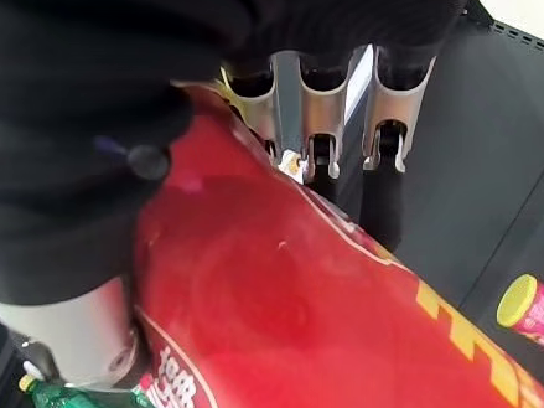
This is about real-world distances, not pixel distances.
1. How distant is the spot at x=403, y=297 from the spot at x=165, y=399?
6.1 cm
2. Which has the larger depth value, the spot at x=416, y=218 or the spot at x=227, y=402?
The spot at x=416, y=218
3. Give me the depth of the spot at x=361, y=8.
7.7 cm
